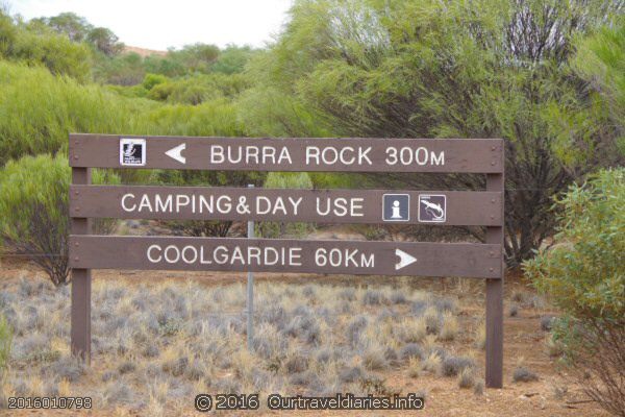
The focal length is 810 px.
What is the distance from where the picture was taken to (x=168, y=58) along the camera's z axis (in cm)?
6600

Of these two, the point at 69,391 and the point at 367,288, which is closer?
the point at 69,391

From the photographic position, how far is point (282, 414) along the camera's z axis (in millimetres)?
5523

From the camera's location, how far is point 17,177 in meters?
13.3

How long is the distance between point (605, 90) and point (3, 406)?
635 cm

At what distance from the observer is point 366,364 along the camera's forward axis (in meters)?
6.90

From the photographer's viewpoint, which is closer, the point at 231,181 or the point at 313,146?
the point at 313,146

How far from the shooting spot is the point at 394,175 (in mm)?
13203

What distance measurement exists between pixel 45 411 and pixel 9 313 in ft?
11.4

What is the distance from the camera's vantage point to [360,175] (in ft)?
45.7

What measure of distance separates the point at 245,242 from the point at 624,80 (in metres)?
3.71

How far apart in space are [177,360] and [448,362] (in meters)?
2.24

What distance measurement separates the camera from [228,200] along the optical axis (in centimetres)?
644

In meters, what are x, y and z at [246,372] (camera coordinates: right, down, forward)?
(-0.51, 1.27, 6.31)

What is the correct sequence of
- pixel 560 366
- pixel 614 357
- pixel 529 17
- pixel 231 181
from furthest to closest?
1. pixel 231 181
2. pixel 529 17
3. pixel 560 366
4. pixel 614 357

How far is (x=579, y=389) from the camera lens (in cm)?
610

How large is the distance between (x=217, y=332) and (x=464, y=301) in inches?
184

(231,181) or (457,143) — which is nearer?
(457,143)

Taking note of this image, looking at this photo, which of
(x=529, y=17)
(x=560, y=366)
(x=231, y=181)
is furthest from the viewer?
(x=231, y=181)

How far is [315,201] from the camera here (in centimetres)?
638

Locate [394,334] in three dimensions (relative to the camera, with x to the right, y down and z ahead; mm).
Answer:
(802, 1231, 7961)

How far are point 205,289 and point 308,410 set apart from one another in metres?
6.32

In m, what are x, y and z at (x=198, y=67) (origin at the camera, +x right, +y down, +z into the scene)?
(-8.73, -10.80, 62.12)
